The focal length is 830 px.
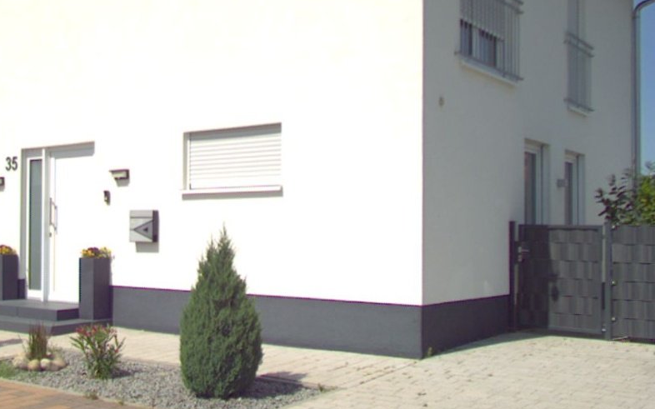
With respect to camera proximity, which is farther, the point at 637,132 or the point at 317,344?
the point at 637,132

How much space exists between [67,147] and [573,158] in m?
7.41

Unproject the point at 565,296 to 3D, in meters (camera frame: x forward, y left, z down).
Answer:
(10.44, -2.63, 1.03)

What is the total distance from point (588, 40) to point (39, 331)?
30.4 feet

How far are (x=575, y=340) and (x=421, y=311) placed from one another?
2413 millimetres

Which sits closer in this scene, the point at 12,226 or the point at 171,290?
the point at 171,290

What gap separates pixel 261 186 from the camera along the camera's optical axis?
9708mm

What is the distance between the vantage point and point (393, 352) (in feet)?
28.4

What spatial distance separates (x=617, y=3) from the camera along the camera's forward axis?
15512 millimetres

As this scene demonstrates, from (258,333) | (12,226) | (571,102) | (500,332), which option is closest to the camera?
(258,333)

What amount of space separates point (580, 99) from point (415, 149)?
5610 millimetres

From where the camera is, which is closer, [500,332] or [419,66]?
[419,66]

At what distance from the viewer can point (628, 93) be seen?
15998mm

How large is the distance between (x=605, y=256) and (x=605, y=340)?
908mm

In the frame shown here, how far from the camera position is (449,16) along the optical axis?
916 cm

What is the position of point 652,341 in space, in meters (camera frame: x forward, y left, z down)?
(10.01, -3.39, 1.44)

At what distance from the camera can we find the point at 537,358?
862cm

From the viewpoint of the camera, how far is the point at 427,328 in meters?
8.66

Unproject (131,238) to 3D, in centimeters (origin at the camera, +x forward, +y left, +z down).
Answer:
(1051, 253, 44)

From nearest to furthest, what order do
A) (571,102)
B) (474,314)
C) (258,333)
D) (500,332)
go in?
(258,333)
(474,314)
(500,332)
(571,102)

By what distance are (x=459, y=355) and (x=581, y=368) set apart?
110 centimetres

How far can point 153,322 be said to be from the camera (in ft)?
33.8

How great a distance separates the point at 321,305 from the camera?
29.6ft
